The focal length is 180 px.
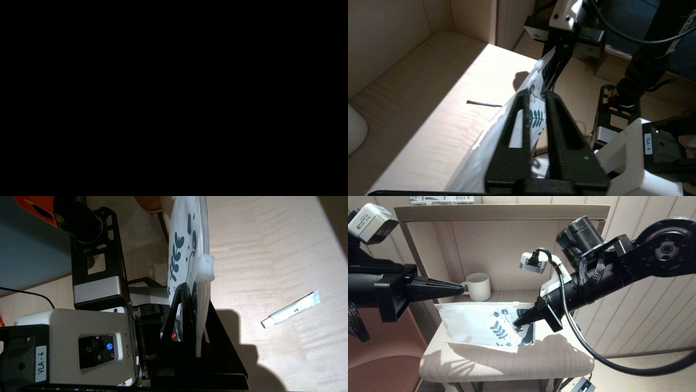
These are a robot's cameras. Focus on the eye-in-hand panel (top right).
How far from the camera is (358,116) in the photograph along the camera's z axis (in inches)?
11.51

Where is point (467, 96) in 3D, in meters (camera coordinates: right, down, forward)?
(-0.117, -0.010, 0.379)

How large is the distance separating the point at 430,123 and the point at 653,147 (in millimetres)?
389

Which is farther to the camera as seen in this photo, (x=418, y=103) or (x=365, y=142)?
(x=418, y=103)

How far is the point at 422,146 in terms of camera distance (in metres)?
0.303

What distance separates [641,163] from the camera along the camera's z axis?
28.8cm

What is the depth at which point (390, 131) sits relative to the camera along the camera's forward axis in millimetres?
310

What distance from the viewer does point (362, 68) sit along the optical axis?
334 mm

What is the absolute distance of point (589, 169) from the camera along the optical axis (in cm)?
7.2

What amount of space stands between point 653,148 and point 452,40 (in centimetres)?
50.8

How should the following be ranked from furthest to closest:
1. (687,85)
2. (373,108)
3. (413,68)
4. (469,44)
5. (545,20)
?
(687,85), (469,44), (413,68), (373,108), (545,20)

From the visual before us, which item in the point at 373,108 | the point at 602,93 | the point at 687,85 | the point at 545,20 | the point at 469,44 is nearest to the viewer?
the point at 545,20

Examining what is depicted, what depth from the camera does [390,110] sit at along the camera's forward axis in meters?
0.333

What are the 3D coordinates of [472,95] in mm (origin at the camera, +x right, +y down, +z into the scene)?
(-107, -13, 383)

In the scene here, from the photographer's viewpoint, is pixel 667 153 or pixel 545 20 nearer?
pixel 545 20

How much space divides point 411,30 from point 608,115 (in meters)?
0.635

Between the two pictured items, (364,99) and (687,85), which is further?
(687,85)

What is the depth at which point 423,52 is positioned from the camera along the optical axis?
43.7 centimetres

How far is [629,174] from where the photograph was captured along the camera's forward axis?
0.308 m

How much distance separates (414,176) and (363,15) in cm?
28.3

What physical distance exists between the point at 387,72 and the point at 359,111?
104 mm

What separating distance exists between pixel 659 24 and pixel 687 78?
128.1 cm

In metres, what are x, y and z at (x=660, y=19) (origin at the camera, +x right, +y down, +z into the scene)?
(0.289, -0.171, 0.367)
